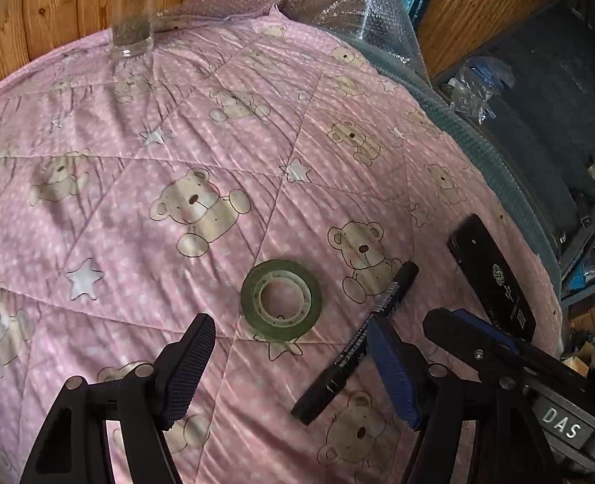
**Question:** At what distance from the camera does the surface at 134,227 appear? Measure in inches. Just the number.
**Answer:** 5.7

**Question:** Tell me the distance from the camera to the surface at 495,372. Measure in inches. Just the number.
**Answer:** 3.2

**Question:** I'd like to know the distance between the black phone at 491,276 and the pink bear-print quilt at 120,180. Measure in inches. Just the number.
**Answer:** 13.8

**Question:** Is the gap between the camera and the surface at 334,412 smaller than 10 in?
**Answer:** Yep

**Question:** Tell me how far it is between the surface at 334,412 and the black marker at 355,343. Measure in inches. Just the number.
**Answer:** 1.8

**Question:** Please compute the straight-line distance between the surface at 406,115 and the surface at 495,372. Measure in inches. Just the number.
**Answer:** 13.9

